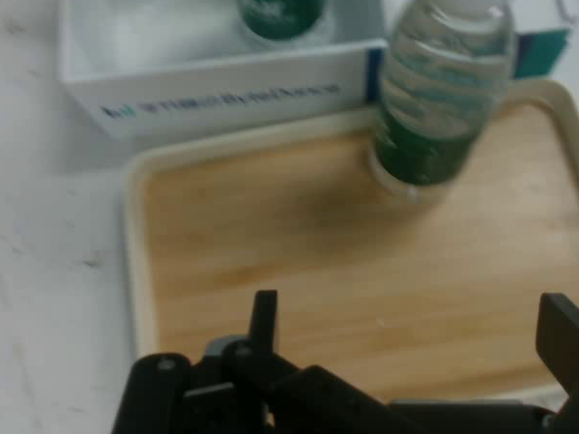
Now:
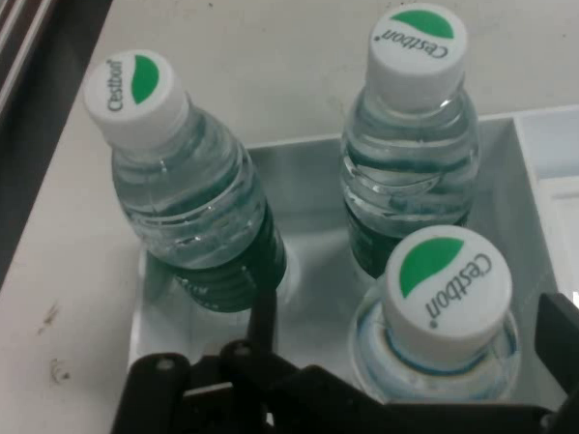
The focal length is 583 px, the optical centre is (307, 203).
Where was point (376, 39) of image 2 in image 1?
out of view
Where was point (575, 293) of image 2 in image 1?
out of view
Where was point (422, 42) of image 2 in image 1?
out of view
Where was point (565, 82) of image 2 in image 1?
out of view
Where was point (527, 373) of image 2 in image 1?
[364, 6]
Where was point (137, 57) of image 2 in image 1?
out of view
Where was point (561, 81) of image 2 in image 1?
out of view
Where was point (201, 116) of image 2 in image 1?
out of view
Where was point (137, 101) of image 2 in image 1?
out of view
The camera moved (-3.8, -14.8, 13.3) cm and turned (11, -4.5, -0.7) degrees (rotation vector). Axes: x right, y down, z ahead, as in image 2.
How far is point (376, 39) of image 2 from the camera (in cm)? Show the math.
In image 1: out of view, so can't triangulate
Depth by eye ≈ 19.1 cm
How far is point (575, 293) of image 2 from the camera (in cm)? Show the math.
In image 1: out of view, so can't triangulate
Depth by eye ≈ 25.5 cm
